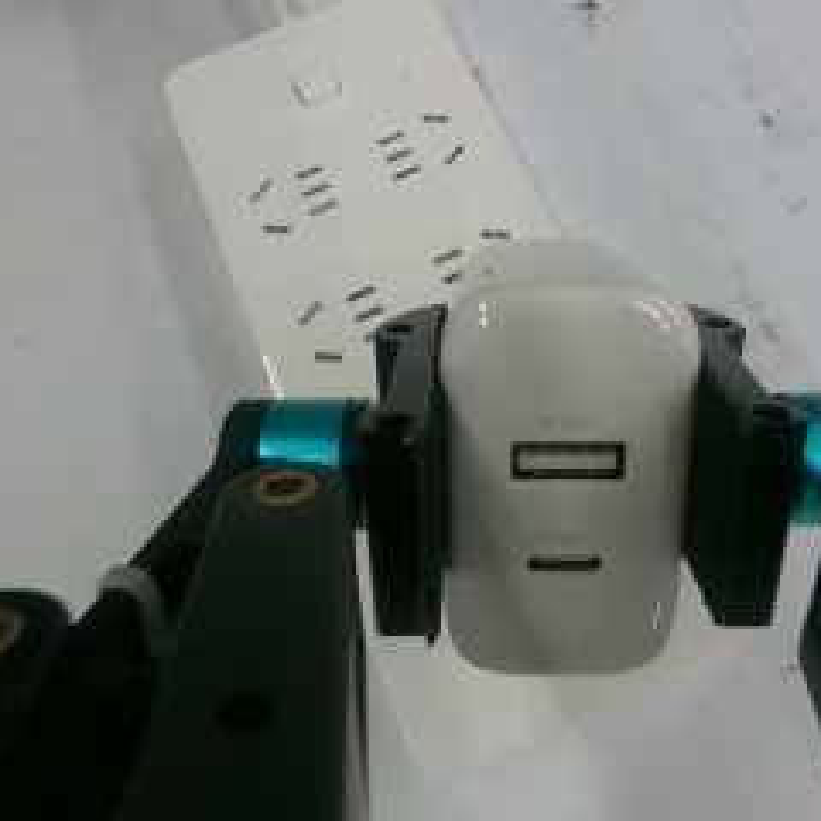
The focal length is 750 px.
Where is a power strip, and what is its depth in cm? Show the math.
Location: (364, 179)
Endpoints: (222, 252), (508, 138)
Span in pixels = √((508 - 222)² + (252 - 138)²) = 308 px
Real span ≈ 8.6 cm
Distance = focal length × real span / span in pixels = 750 × 8.6 / 308 = 20.9 cm
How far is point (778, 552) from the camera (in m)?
0.086
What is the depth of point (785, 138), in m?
0.241
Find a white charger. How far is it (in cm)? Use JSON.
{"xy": [569, 343], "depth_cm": 9.2}
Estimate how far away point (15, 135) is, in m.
0.256
